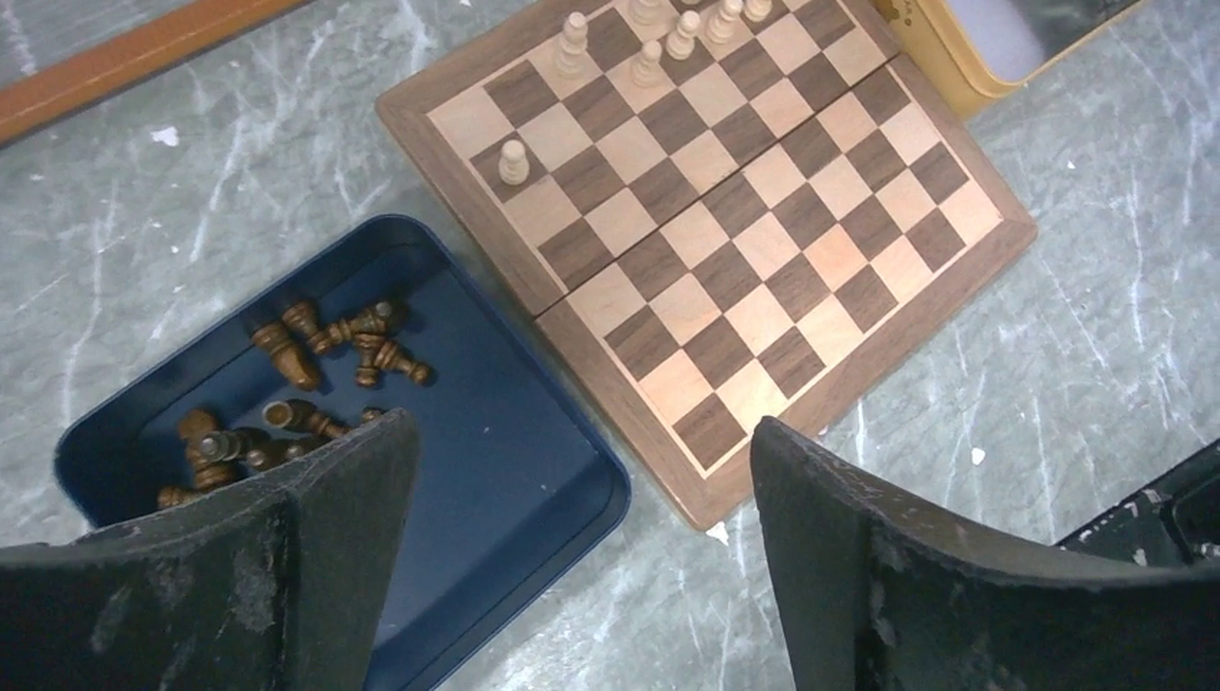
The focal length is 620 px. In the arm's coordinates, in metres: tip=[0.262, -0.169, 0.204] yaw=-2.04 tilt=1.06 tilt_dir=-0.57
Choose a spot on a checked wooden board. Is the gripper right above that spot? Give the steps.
Checked wooden board: pixel (760, 216)
Where the gripper would land: (532, 437)
Offset right in the picture ≈ 0.124 m
Offset up in the picture ≈ 0.125 m
Picture right, in the arm's axes = (cos(yaw), sin(yaw)) = (cos(-2.04), sin(-2.04)) = (-0.452, -0.892)
Picture up, in the arm's axes = (-sin(yaw), cos(yaw)) = (0.892, -0.452)
Move = offset right * picture right + offset up * picture up = 0.124 * (-0.452, -0.892) + 0.125 * (0.892, -0.452) = (0.055, -0.167) m
New position = tip + move = (0.262, -0.169) + (0.055, -0.167) = (0.317, -0.336) m
Distance to move = sqrt(0.055^2 + (-0.167)^2) = 0.176 m
Lined up (within 0.02 m)? 0.176 >= 0.02, so no
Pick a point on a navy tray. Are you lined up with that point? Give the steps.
Navy tray: pixel (522, 488)
Where the gripper would land: (532, 437)
Offset right in the picture ≈ -0.004 m
Offset up in the picture ≈ -0.028 m
Picture right, in the arm's axes = (cos(yaw), sin(yaw)) = (cos(-2.04), sin(-2.04)) = (-0.452, -0.892)
Picture up, in the arm's axes = (-sin(yaw), cos(yaw)) = (0.892, -0.452)
Move = offset right * picture right + offset up * picture up = -0.004 * (-0.452, -0.892) + (-0.028) * (0.892, -0.452) = (-0.023, 0.016) m
New position = tip + move = (0.262, -0.169) + (-0.023, 0.016) = (0.239, -0.153) m
Distance to move = sqrt((-0.023)^2 + 0.016^2) = 0.028 m
Lined up (within 0.02 m)? 0.028 >= 0.02, so no
